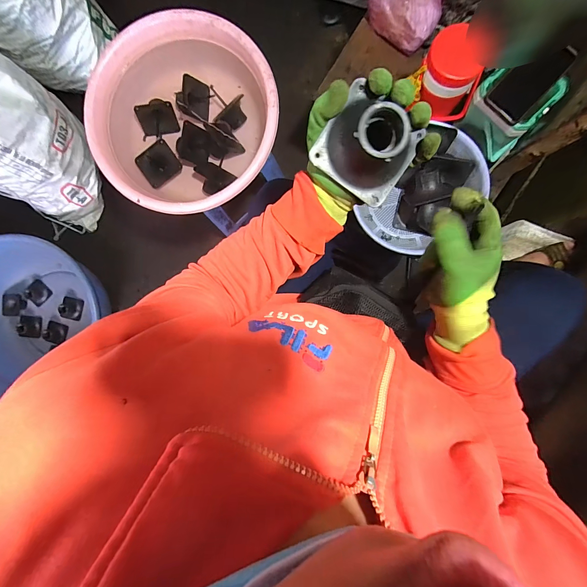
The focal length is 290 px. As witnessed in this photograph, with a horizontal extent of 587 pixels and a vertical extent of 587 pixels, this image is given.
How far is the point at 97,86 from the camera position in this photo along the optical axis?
663 millimetres

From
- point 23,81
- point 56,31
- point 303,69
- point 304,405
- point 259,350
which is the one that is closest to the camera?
point 304,405

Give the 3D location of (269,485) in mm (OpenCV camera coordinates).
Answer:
(-11, 89, 135)

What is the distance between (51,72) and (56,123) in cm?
28.4

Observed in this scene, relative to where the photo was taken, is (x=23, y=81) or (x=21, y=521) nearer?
(x=21, y=521)

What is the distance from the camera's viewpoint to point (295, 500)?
0.447ft

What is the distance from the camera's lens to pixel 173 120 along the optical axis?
735 mm

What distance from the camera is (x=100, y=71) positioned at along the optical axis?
26.03 inches

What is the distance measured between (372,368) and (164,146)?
75.0 cm

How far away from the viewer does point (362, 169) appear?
0.301 metres

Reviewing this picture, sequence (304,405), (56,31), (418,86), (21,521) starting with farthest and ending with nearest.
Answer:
(56,31)
(418,86)
(304,405)
(21,521)

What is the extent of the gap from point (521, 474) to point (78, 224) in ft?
5.025

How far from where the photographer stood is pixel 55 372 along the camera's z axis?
0.164 metres

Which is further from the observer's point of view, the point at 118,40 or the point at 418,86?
the point at 118,40

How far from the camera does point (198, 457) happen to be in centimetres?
13.1

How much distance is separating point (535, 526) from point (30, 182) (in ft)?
4.636

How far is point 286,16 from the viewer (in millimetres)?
1273

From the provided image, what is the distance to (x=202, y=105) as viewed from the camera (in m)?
0.743

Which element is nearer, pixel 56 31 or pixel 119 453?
pixel 119 453

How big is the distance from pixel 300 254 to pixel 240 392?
0.652ft

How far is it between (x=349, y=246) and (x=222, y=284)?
26.23 inches

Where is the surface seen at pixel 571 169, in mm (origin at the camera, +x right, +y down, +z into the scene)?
(780, -349, 823)

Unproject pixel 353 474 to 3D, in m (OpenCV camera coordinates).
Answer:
(0.035, 0.105, 0.170)
